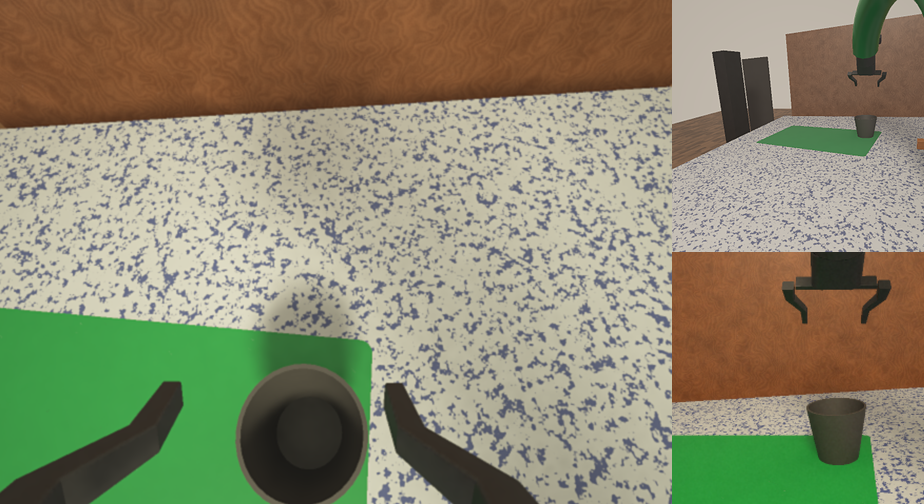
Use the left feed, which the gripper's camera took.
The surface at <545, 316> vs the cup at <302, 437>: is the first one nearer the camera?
No
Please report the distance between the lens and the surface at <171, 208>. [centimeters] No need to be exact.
Approx. 40 cm
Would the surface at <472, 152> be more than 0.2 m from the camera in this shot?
Yes
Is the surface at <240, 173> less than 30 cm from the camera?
No
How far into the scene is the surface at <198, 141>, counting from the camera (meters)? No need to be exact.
Approx. 0.44 m
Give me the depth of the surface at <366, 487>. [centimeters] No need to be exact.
Approx. 29 cm
